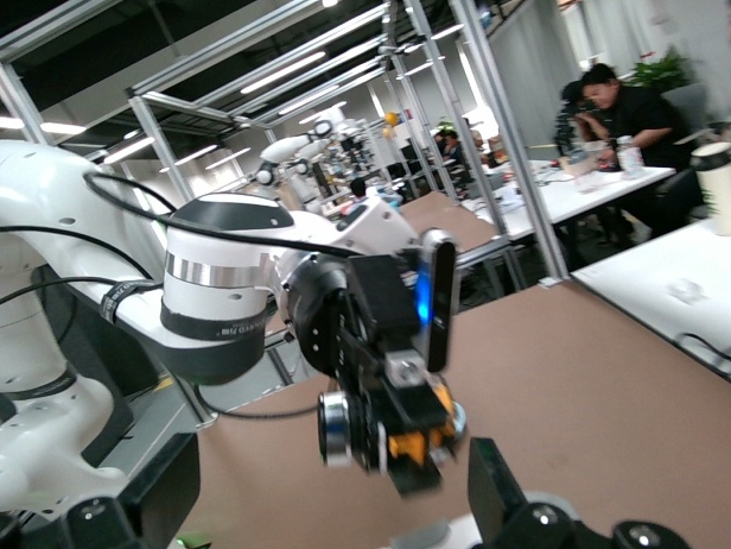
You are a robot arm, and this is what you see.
- the point at (256, 450) range from camera: 110 cm
- the point at (243, 320) depth value: 40 cm
- distant one of the switch at (419, 441), the point at (567, 194): The point at (567, 194)
- the point at (588, 270) camera range: 127 cm
- the point at (714, 423) vs the point at (309, 308) closest: The point at (309, 308)
- distance camera to the point at (641, 283): 107 cm
- distance from the point at (714, 423) to the switch at (419, 441): 58 cm
